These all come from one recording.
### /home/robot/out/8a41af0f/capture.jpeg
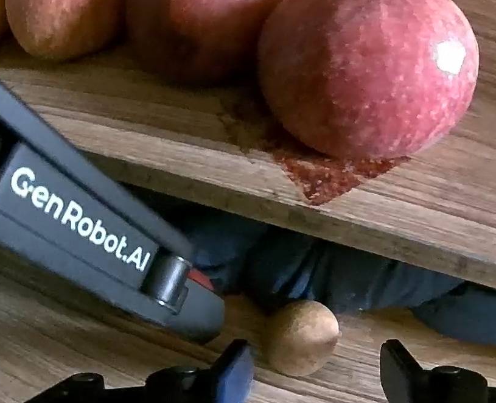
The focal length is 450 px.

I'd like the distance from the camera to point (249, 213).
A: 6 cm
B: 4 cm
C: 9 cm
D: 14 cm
D
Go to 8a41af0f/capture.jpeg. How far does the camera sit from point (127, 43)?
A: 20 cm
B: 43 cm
A
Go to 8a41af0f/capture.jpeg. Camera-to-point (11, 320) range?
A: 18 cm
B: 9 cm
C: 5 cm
A
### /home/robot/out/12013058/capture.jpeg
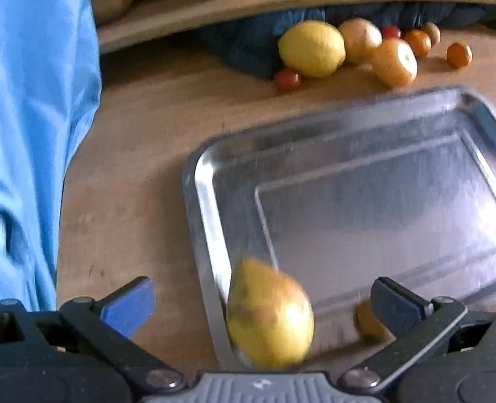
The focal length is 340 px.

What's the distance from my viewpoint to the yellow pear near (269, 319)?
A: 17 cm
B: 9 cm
A
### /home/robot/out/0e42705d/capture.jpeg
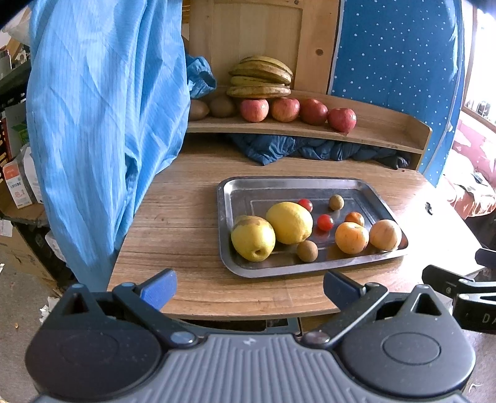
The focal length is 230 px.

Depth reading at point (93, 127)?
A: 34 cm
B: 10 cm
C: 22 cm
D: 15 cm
C
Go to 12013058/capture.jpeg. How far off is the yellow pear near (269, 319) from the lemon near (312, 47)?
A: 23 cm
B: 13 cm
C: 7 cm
A
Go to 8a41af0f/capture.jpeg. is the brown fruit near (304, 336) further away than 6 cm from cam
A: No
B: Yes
B
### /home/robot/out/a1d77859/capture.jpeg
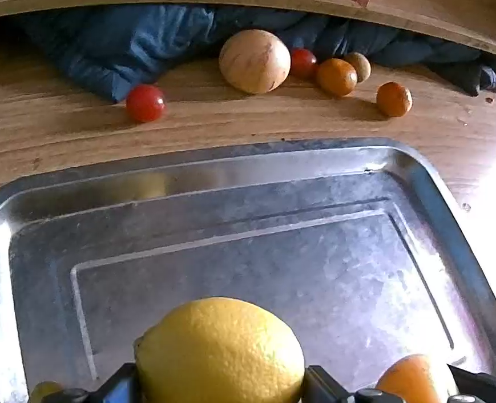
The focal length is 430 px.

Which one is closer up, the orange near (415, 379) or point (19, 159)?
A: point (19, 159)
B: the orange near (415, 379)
B
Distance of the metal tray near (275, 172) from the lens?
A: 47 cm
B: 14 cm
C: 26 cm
C
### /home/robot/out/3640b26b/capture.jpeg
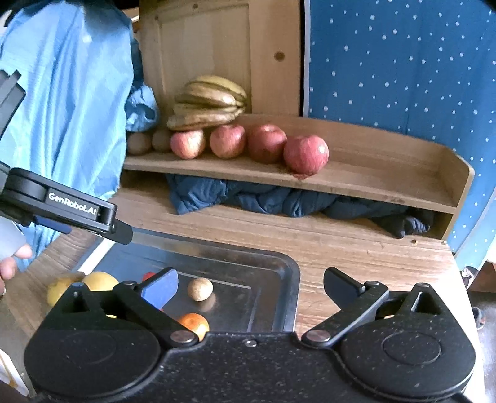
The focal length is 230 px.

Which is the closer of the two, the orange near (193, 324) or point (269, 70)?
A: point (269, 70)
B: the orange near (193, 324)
B
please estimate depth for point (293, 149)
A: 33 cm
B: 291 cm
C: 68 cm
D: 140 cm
A
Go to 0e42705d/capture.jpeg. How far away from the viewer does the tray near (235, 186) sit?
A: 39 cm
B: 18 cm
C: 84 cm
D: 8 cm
A
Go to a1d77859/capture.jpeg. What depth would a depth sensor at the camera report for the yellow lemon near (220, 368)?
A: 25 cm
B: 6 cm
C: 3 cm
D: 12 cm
D
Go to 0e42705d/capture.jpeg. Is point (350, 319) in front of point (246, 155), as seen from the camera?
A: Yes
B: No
A
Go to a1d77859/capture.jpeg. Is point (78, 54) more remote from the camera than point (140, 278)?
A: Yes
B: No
A
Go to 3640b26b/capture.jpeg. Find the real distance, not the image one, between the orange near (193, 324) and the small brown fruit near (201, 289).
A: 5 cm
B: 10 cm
A
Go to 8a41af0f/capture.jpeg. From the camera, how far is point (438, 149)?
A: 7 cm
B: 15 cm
B
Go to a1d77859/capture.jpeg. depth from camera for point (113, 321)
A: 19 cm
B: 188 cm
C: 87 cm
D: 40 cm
A
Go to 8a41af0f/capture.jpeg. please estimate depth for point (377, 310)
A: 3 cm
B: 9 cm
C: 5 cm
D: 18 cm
D
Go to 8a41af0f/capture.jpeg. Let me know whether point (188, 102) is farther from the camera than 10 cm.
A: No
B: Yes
B
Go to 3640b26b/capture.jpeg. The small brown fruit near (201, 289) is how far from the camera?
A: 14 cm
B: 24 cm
B
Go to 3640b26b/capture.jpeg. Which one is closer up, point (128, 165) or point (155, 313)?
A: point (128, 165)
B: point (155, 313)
B
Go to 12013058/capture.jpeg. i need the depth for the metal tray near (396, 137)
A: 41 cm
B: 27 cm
B
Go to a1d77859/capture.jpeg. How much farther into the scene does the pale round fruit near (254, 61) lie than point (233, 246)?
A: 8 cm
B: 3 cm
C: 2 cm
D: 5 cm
D
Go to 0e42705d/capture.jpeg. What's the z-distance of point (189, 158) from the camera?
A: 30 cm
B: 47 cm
B
